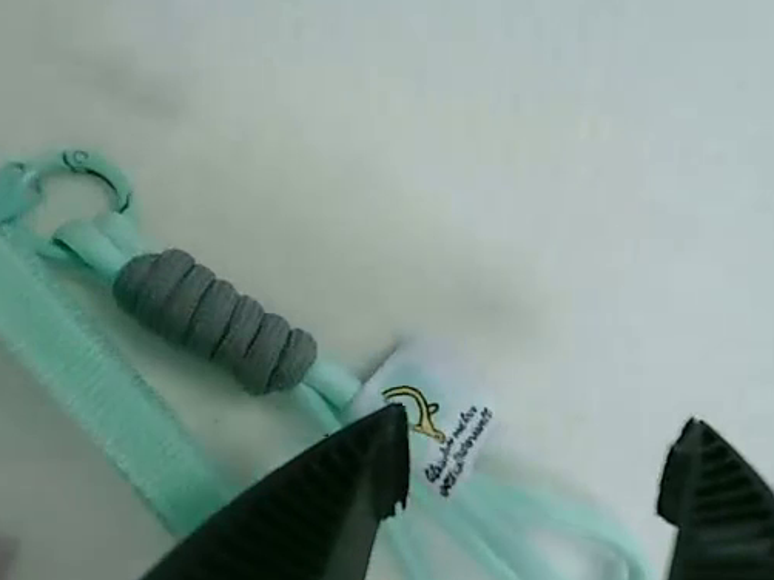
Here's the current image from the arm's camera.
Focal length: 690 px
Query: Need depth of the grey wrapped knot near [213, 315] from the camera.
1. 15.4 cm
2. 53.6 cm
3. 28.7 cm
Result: 1. 15.4 cm
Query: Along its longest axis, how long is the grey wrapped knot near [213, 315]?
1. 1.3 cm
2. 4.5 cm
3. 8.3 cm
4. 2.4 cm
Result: 2. 4.5 cm
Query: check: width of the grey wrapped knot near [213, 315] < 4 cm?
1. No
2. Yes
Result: 2. Yes
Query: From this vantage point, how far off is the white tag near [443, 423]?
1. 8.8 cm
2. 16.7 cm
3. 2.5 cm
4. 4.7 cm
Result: 2. 16.7 cm
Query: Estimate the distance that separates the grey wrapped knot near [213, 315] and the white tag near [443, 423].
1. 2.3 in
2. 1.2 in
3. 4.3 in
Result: 1. 2.3 in
